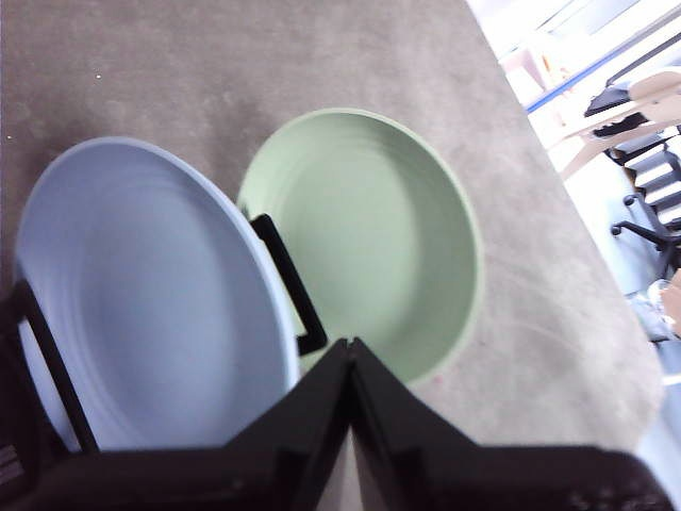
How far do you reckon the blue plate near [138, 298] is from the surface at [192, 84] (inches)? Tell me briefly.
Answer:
My estimate is 10.2 inches.
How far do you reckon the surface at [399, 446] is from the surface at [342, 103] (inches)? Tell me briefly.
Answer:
My estimate is 20.6 inches.
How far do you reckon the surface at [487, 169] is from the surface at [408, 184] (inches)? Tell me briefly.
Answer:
My estimate is 16.2 inches.
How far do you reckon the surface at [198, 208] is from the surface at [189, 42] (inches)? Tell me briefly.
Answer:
My estimate is 12.2 inches.
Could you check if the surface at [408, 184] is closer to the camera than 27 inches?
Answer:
yep
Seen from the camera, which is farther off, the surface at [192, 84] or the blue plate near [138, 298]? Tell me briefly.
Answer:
The surface at [192, 84] is more distant.
